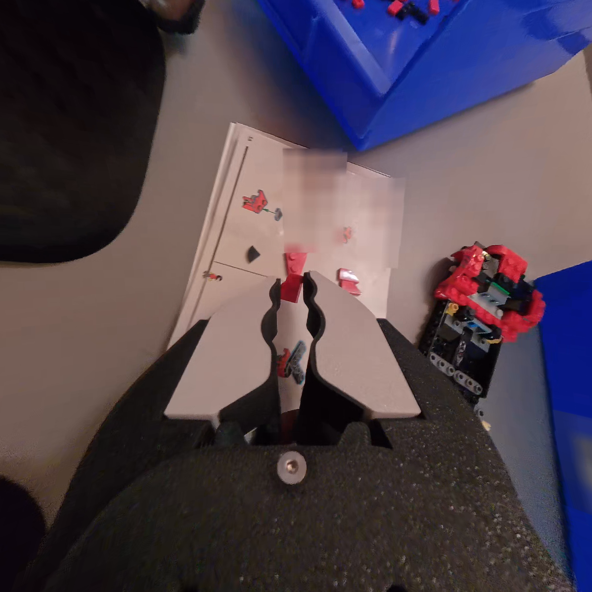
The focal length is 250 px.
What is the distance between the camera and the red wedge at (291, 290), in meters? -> From where the picture was taken, the red wedge at (291, 290) is about 0.148 meters away.
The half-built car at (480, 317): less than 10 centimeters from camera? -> no
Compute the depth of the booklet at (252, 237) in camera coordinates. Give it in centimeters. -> The booklet at (252, 237) appears at a camera distance of 16.2 centimeters.
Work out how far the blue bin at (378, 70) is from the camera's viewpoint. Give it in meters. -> The blue bin at (378, 70) appears at a camera distance of 0.134 meters.
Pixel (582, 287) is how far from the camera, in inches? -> Pixel (582, 287) lies at roughly 7.0 inches from the camera.
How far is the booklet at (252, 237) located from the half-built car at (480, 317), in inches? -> Measured point to point, the booklet at (252, 237) and the half-built car at (480, 317) are 6.6 inches apart.
